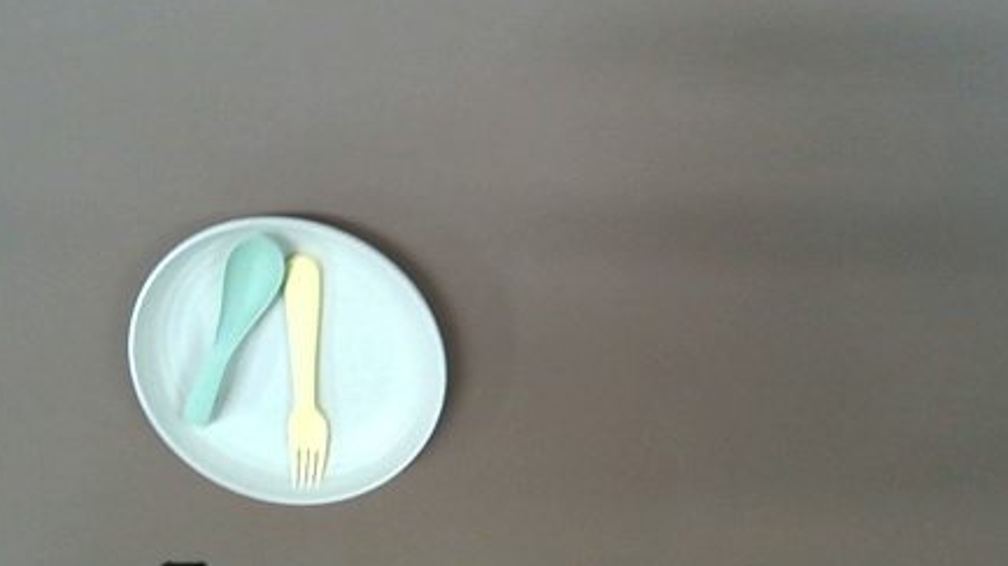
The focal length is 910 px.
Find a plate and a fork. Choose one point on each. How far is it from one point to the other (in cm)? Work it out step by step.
Plate: at (380, 376), depth ≈ 58.5 cm
Fork: at (308, 434), depth ≈ 59.5 cm
Difference in the image plane ≈ 6.4 cm
Depth difference = 59.5 - 58.5 = 1.0 cm
Total distance = √(difference in the image plane² + depth difference²) = √(6.4² + 1.0²) = 6.5 cm
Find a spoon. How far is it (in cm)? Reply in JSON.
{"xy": [257, 264], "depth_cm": 55.0}
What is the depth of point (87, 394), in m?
0.595
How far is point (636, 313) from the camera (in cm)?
57.1
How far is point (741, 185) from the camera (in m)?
0.540
